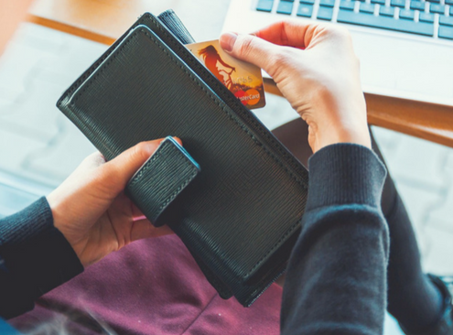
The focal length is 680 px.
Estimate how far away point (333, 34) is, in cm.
50.3
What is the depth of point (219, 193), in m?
0.480
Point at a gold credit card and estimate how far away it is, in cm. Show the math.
Location: (231, 72)
Edge pixels: (193, 43), (264, 101)
Apparent span = sqrt((264 - 193)**2 + (101 - 43)**2) = 92 px
True span ~ 7.0 cm
Distance = focal length * true span / apparent span = 680 * 7.0 / 92 = 51.7 cm
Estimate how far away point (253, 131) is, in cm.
47.1
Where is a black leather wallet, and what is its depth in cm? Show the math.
Location: (220, 161)
Edge pixels: (110, 48), (283, 271)
Apparent span = sqrt((283 - 110)**2 + (271 - 48)**2) = 282 px
True span ~ 20.0 cm
Distance = focal length * true span / apparent span = 680 * 20.0 / 282 = 48.2 cm
